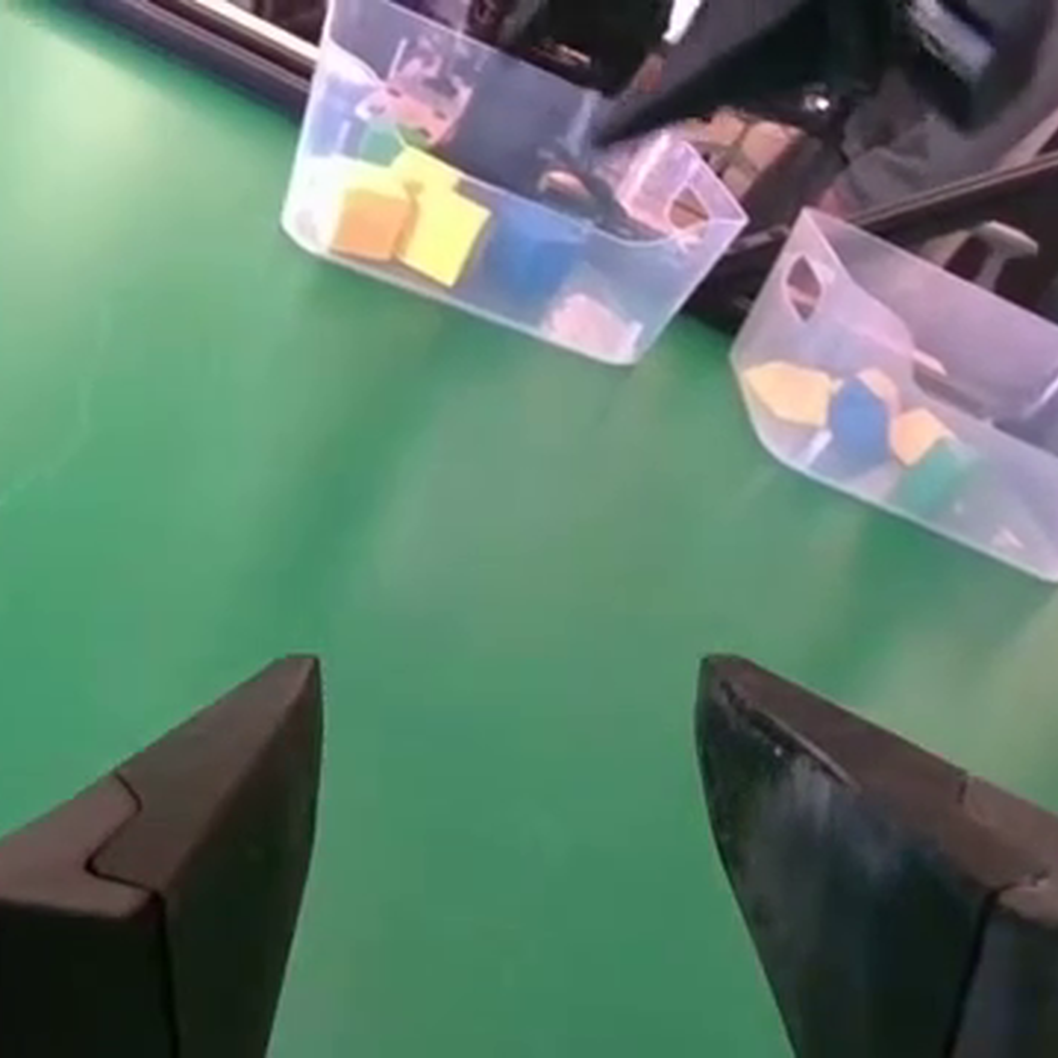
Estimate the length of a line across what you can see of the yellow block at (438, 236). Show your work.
True size ≈ 3.5 cm
Opposite edges: (422, 271), (458, 194)
Apparent size = sqrt((458 - 422)^2 + (271 - 194)^2) = 85 px
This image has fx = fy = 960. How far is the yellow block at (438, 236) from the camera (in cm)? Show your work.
Depth = focal length * true size / apparent size = 960 * 3.5 / 85 = 39.5 cm
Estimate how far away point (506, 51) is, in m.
0.486
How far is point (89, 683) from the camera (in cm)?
20.2
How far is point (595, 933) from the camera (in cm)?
20.4
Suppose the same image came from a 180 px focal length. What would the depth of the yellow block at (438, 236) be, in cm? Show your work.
Depth = focal length * true size / apparent size = 180 * 3.5 / 85 = 7.4 cm
